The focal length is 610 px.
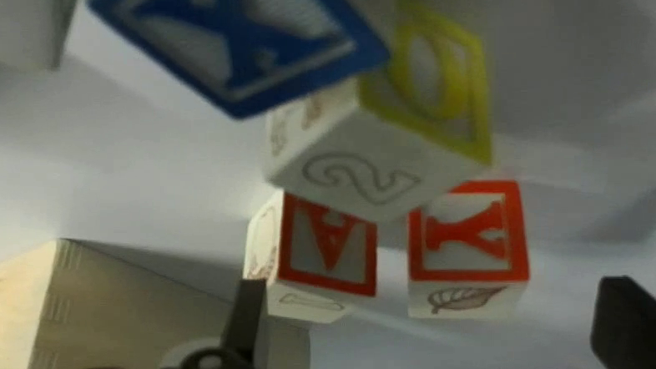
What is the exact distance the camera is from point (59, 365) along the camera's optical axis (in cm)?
19.7

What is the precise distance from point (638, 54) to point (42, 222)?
17.9 cm

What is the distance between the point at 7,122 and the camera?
0.500ft

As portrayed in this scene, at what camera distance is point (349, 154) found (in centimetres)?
10.4

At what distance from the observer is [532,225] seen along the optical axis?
0.626 ft

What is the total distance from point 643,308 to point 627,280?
1.3 centimetres

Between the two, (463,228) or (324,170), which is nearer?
(324,170)

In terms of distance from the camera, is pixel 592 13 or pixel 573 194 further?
pixel 573 194

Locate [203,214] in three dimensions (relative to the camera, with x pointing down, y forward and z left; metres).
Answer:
(0.009, 0.193, 0.039)

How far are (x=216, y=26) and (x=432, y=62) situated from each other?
0.146ft

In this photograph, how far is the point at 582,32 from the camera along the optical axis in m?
0.119

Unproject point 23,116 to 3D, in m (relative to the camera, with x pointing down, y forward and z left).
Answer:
(-0.017, 0.150, 0.074)

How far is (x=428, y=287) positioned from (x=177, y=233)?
9.2cm

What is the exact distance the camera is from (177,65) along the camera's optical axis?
0.280ft

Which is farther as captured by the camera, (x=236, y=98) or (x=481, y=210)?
(x=481, y=210)

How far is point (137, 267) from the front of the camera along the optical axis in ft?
0.768

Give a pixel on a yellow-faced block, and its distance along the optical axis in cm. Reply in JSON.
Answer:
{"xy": [380, 141], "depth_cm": 10.0}

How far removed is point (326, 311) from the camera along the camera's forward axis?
0.578ft
